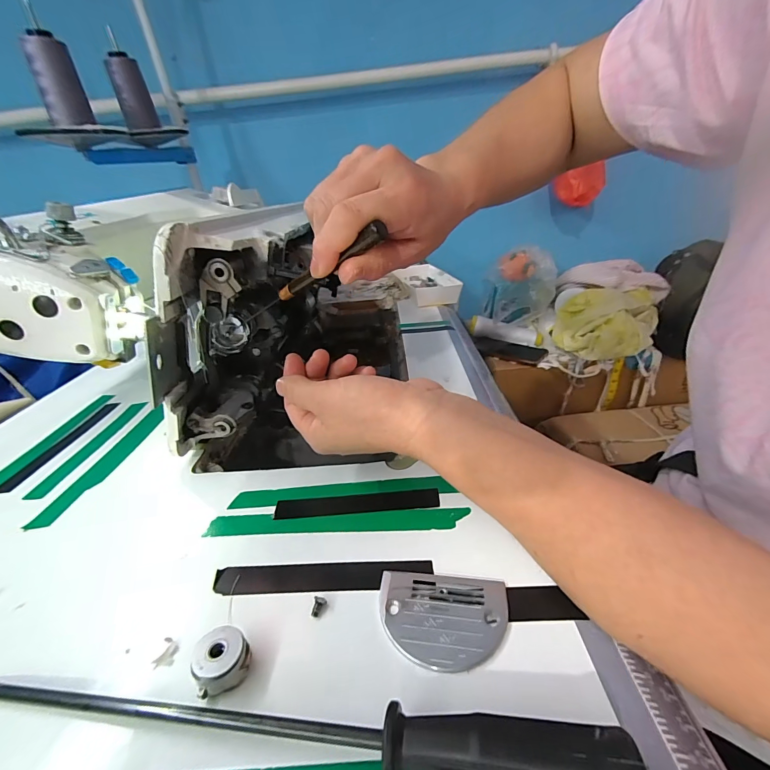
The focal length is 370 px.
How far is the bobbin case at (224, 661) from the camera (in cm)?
16.3
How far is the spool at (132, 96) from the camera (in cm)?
58.8
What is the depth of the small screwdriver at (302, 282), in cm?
24.4
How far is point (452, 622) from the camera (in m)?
0.178
